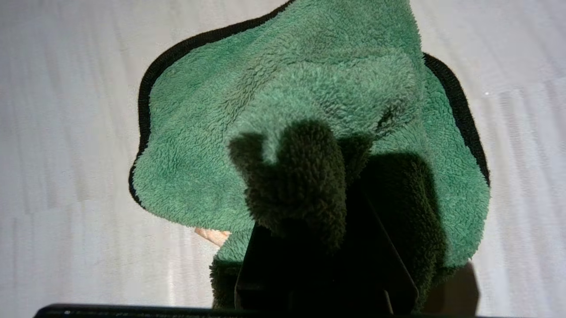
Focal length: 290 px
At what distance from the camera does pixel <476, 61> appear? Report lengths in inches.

5.4 inches

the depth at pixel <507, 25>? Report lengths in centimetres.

13.7 centimetres

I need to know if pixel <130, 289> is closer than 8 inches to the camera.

Yes

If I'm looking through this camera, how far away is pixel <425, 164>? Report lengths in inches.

4.8 inches

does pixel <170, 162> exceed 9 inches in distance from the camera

No

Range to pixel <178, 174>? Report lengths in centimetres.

12.6 centimetres

